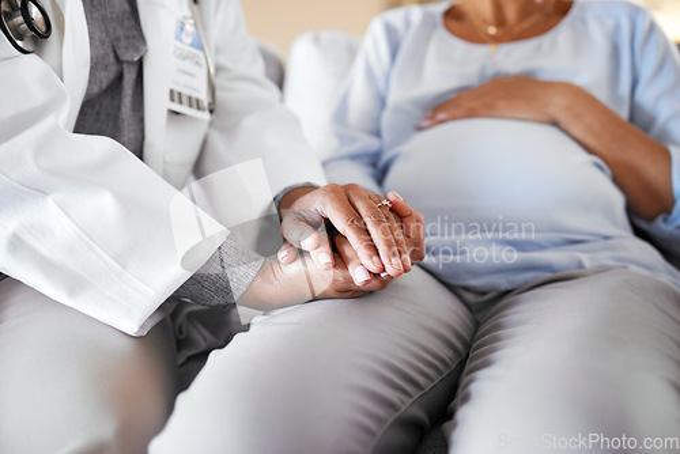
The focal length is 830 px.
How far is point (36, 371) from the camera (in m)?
0.795
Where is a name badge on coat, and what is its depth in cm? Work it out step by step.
Pixel: (189, 72)
Edges: (185, 15), (192, 116)
Size in pixels = √((192 − 185)² + (116 − 15)²) = 101 px
True size ≈ 12.0 cm
Depth = focal length × true size ÷ size in pixels = 830 × 12.0 ÷ 101 = 98.6 cm
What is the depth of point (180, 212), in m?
0.851
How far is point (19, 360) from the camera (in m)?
0.804
